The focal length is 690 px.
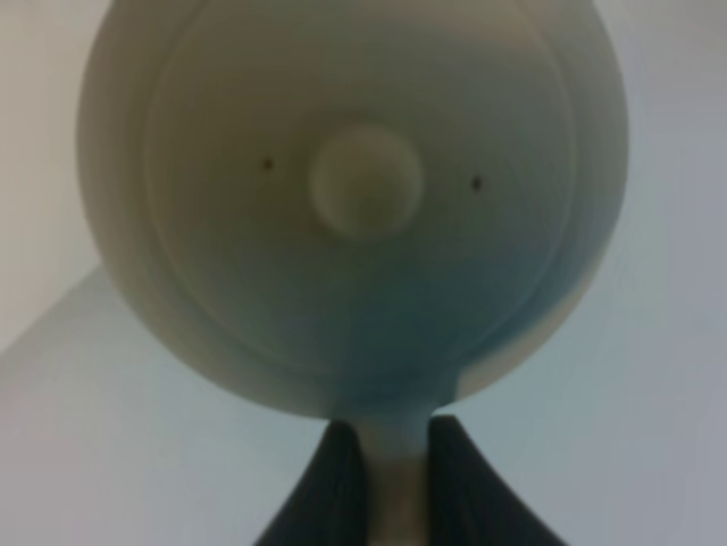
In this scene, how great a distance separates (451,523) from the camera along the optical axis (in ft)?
0.29

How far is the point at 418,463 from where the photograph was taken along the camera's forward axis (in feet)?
0.37

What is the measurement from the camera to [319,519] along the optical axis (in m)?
0.09

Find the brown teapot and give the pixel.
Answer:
(364, 205)

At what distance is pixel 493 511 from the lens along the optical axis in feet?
0.28

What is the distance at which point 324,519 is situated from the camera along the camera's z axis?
0.280ft

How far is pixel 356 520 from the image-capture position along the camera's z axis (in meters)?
0.09
